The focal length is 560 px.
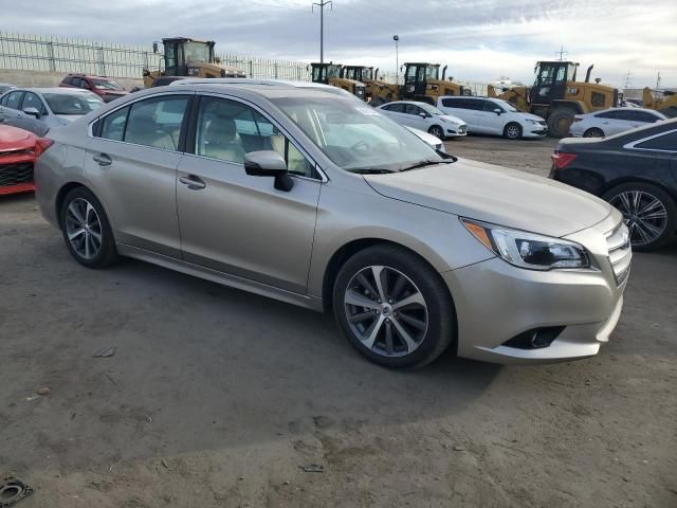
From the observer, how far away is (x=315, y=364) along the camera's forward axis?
352cm

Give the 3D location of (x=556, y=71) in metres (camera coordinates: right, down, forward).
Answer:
(9.63, -8.05, 24.61)

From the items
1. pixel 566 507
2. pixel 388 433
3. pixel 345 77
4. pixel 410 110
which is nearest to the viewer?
pixel 566 507

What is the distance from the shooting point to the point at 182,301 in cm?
443

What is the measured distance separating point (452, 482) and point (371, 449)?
1.36 ft

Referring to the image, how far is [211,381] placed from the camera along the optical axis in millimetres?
3287

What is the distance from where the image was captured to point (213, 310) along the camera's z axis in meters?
4.26

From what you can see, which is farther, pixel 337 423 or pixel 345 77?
pixel 345 77

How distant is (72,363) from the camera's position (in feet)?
11.3

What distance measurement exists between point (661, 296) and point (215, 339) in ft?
12.5

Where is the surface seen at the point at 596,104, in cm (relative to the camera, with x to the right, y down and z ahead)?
(1116, -648, 2417)

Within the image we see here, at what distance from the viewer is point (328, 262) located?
3516 mm

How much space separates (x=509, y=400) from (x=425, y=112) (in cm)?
1945

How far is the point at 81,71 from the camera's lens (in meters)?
37.8

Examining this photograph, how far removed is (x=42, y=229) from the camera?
6.39 metres

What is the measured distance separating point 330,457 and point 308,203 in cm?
155

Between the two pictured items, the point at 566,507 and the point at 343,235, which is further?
the point at 343,235

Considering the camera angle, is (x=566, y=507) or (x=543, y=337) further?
(x=543, y=337)

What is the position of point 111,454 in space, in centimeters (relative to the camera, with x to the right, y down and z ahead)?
(-107, 95, 264)

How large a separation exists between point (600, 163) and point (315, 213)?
14.0ft

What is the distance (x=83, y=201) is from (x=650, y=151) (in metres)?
5.84

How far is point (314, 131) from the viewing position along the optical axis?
3803mm

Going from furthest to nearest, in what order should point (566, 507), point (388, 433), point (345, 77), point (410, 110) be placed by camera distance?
point (345, 77), point (410, 110), point (388, 433), point (566, 507)
